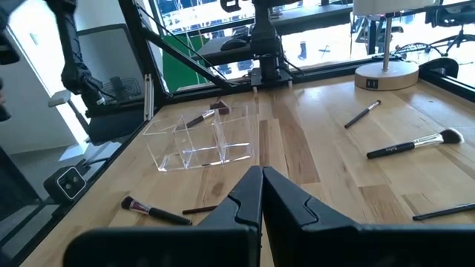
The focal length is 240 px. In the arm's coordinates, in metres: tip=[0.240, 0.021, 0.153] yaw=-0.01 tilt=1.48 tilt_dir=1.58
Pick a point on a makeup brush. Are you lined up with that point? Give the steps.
Makeup brush: pixel (449, 136)
Going straight down, the gripper lands: below the picture
Offset right in the picture ≈ 0.278 m
Offset up in the picture ≈ 0.236 m
Picture right, in the arm's axes = (cos(yaw), sin(yaw)) = (cos(-0.01), sin(-0.01)) = (1.000, -0.010)
Picture up, in the arm's axes = (-sin(yaw), cos(yaw)) = (0.010, 1.000)
Move = offset right × picture right + offset up × picture up = 0.278 × (1.000, -0.010) + 0.236 × (0.010, 1.000) = (0.280, 0.233) m
Target = tip + move = (0.240, 0.021) + (0.280, 0.233) = (0.520, 0.254) m
Distance to move = √(0.280² + 0.233²) = 0.364 m
Lined up (within 0.02 m)? 0.364 ≥ 0.02, so no
